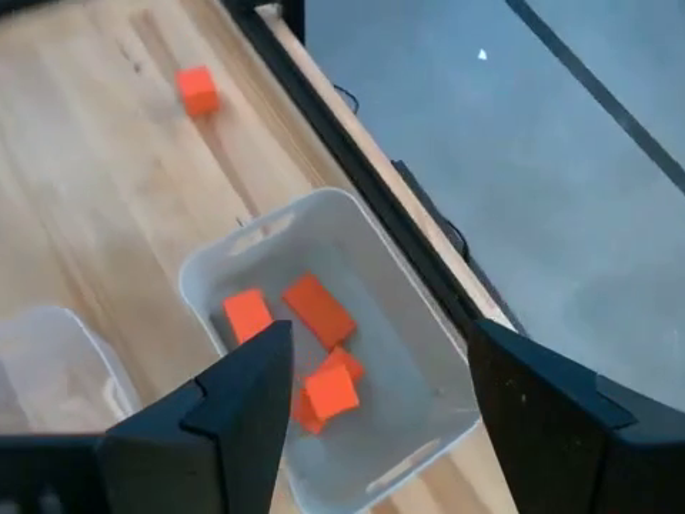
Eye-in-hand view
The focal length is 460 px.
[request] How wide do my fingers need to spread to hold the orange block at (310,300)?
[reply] Roughly 1.2 inches
